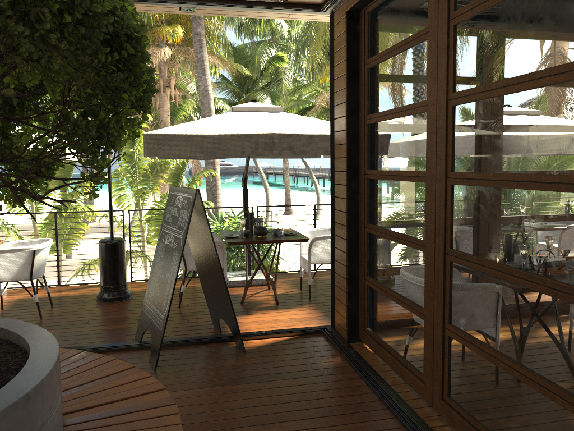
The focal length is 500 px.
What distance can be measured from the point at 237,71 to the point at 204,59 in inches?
835

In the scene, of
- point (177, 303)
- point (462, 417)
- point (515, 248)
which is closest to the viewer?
point (515, 248)

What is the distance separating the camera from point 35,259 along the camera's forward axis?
5167mm

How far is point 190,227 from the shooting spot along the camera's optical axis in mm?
4441

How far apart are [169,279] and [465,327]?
2.29 m

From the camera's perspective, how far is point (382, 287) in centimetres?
391

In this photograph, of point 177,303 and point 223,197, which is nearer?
point 177,303

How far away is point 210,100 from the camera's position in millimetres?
12702

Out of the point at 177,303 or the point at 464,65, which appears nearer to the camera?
the point at 464,65

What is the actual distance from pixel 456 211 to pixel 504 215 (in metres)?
0.43

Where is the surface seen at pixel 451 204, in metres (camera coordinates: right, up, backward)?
(0.96, 0.01, -2.89)

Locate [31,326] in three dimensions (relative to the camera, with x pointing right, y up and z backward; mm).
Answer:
(-1181, -555, -2294)

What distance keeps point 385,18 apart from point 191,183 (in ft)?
27.9

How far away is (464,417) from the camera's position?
281cm

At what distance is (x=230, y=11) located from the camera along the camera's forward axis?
14.9ft

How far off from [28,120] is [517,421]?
295 cm

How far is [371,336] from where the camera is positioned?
4155 millimetres

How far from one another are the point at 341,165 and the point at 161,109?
16.7 metres

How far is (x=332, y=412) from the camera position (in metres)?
3.17

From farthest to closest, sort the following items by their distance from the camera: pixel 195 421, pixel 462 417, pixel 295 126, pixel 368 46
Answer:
pixel 295 126, pixel 368 46, pixel 195 421, pixel 462 417

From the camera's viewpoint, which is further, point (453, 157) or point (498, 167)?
point (453, 157)

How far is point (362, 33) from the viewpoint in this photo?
4.11 meters

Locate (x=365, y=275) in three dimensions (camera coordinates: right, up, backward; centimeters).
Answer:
(67, -59, -426)
